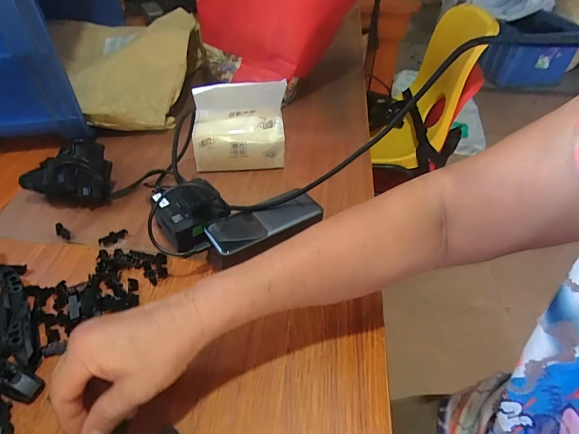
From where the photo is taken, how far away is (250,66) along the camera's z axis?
651 millimetres

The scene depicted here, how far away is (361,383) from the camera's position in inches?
12.60

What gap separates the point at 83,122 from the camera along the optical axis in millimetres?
565

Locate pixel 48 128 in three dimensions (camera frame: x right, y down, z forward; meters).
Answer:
(-0.395, -0.145, 0.564)

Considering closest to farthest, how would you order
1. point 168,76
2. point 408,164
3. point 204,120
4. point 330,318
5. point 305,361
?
point 305,361 < point 330,318 < point 204,120 < point 168,76 < point 408,164

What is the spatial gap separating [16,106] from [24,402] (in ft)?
1.461

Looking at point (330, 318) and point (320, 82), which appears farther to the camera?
point (320, 82)

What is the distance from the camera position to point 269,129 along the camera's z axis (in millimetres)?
516

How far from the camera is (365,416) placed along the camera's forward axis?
0.303 m

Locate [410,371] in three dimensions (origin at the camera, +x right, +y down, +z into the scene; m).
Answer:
(0.317, 0.408, 0.977)

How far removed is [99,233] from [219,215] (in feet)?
0.547

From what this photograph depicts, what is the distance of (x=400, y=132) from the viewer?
1053mm

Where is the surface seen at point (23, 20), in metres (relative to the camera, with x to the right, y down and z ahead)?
(-0.354, -0.261, 0.455)

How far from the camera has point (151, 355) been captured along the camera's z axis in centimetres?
24.2

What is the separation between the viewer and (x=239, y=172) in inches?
21.31

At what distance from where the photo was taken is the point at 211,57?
26.59 inches

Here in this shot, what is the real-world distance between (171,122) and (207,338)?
0.478 m

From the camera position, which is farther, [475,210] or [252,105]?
[252,105]

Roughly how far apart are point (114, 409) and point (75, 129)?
490mm

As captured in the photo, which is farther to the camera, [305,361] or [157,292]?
[157,292]

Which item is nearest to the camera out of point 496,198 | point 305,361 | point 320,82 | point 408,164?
point 496,198

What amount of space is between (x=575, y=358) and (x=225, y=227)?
0.292m

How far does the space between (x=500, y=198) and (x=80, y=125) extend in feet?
1.949
